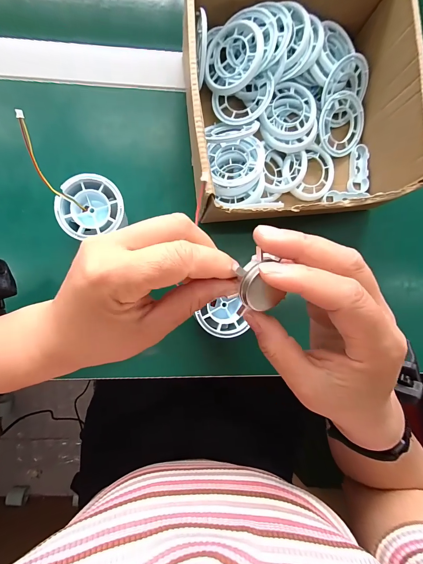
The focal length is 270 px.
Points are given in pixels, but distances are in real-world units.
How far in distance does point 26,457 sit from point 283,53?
121.5 centimetres

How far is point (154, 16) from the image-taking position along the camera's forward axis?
299 millimetres

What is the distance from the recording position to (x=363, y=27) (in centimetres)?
31.0

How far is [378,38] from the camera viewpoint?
29.6cm

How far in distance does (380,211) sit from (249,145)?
26.9 centimetres

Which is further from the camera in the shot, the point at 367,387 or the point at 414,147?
the point at 414,147

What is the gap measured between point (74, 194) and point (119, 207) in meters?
0.04

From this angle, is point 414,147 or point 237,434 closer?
point 414,147

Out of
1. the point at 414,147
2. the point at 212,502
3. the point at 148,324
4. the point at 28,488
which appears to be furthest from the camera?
the point at 28,488

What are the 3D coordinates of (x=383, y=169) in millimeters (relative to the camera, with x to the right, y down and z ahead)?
(168, -109, 300)

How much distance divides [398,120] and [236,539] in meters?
0.37

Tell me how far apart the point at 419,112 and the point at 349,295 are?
0.22 metres

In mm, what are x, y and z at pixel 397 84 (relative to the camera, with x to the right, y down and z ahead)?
(165, -177, 281)

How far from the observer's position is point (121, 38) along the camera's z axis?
29.6 centimetres

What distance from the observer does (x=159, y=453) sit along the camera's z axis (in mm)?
487

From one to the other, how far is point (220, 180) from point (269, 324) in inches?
6.03

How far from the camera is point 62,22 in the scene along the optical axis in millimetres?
276

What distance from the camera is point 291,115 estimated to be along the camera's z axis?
0.31 metres

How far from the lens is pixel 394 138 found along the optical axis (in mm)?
286

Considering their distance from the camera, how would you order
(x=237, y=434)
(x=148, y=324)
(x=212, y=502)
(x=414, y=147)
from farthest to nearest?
(x=237, y=434), (x=414, y=147), (x=212, y=502), (x=148, y=324)

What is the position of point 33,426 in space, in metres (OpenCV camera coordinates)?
(-0.635, 0.517, 0.856)

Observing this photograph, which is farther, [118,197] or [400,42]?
[400,42]

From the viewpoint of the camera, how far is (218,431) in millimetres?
514
